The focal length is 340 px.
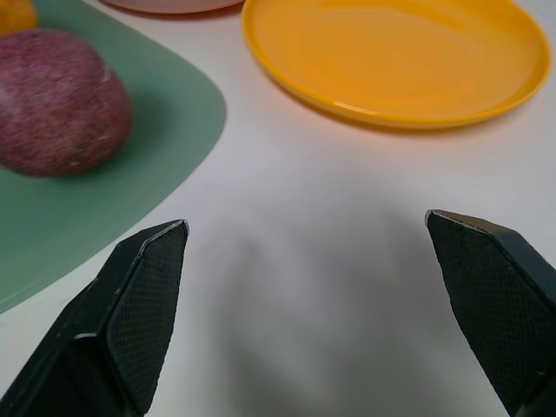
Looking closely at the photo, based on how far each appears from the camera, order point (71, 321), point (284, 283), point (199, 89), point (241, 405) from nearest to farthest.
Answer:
point (71, 321), point (241, 405), point (284, 283), point (199, 89)

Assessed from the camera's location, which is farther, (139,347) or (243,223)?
(243,223)

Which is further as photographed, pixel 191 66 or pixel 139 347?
pixel 191 66

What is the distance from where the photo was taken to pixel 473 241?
0.079 meters

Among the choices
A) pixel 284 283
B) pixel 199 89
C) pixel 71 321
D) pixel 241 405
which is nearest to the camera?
pixel 71 321

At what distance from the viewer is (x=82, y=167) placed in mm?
146

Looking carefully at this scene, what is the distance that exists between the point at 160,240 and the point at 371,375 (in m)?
0.088

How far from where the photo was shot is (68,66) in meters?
0.137

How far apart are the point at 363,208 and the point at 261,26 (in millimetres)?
160

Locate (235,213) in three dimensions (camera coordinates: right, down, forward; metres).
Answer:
(-0.018, 0.002, 0.162)

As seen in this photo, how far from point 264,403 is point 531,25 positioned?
29.6cm

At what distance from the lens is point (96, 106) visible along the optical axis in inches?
5.46

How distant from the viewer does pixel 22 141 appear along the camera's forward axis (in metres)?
0.128

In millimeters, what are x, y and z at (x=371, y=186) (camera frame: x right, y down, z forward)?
(50, -11, 174)

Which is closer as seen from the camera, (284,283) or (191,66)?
(284,283)

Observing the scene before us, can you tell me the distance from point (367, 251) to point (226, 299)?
6.4 cm

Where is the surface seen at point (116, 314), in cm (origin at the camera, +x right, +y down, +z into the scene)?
(-2.8, 1.9, 6.0)

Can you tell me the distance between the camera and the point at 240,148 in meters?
0.189

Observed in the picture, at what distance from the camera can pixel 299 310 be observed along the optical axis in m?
0.135

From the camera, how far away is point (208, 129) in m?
0.197

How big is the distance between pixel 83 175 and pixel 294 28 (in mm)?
181

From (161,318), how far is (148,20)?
0.265 metres

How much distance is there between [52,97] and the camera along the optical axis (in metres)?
0.129
